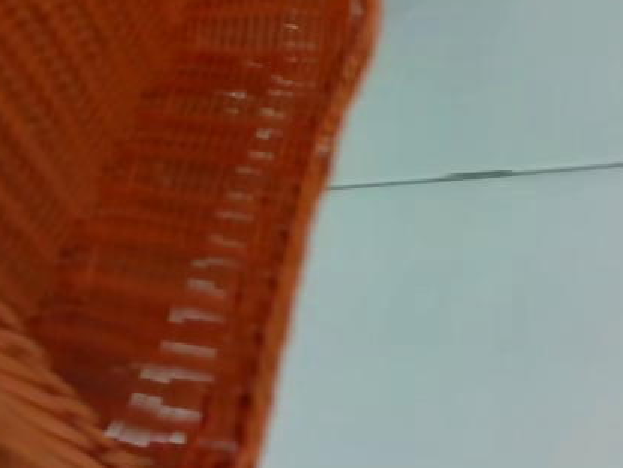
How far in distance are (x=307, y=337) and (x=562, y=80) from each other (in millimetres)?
255

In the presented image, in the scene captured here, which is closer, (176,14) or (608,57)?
(176,14)

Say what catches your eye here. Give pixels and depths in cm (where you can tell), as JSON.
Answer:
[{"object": "pale table", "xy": [560, 390], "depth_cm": 53.4}, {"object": "orange basket", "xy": [109, 164]}]

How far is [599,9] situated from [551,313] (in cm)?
24.4

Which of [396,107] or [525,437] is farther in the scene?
[396,107]

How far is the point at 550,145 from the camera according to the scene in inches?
24.41

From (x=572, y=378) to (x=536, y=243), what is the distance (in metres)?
0.10

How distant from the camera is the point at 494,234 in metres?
0.60

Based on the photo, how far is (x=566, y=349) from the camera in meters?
0.55

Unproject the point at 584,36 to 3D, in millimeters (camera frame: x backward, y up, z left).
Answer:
(-654, 142, -196)

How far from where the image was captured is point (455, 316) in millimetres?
583

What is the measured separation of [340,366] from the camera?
0.60m

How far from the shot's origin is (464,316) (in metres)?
0.58

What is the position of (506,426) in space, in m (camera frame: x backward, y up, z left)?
(-0.536, -0.113, -0.114)

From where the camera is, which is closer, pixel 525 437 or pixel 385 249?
pixel 525 437

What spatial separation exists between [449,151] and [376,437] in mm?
213

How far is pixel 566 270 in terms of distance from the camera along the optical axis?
22.40 inches

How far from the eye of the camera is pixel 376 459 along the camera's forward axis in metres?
0.56
